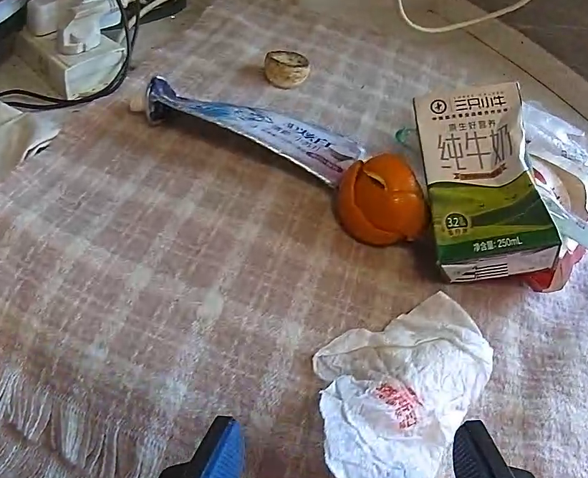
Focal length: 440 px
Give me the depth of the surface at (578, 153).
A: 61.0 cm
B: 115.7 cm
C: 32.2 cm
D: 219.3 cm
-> C
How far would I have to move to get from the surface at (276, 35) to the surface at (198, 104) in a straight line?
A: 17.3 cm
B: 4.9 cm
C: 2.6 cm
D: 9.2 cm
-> A
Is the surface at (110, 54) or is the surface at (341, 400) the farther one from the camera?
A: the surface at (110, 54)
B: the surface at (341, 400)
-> A
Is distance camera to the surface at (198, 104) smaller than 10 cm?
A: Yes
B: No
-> B
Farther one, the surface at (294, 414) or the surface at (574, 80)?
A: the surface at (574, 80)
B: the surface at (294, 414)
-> A
